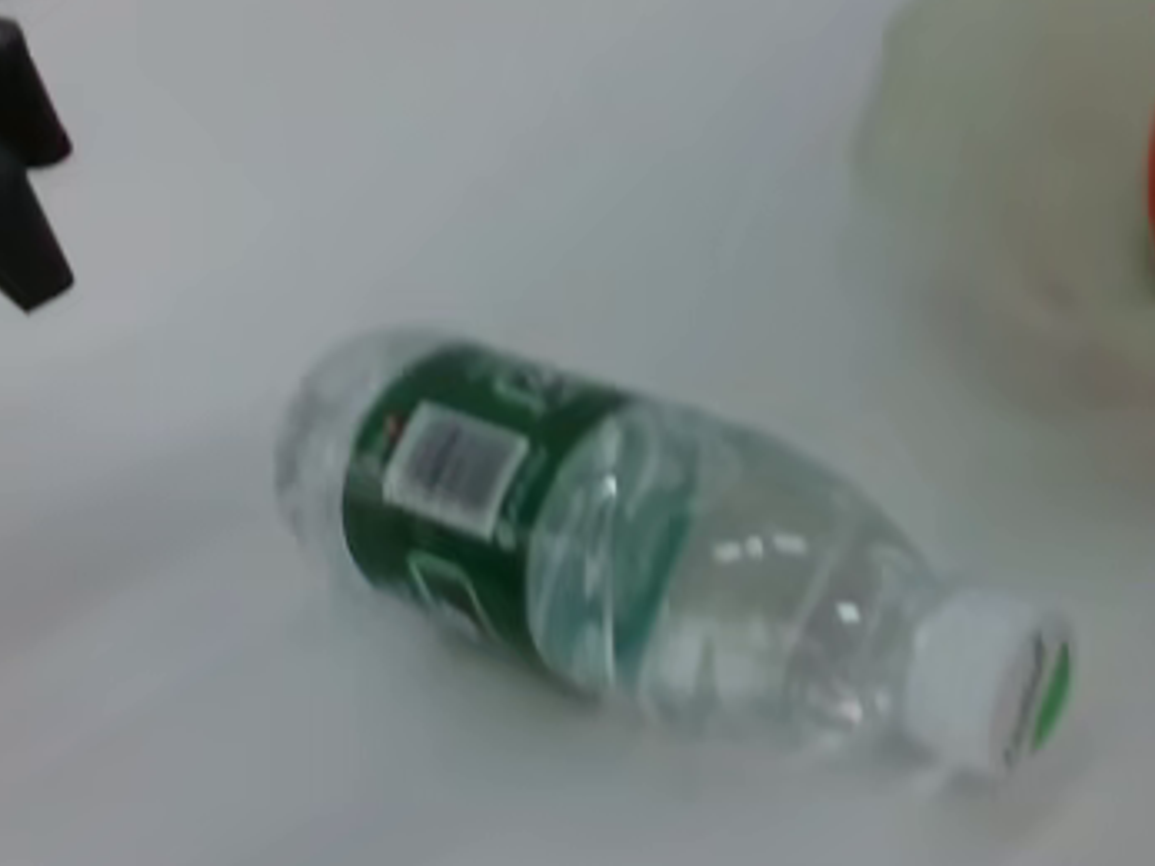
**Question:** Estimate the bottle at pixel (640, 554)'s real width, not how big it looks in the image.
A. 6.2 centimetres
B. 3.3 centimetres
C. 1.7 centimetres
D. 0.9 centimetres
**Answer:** A

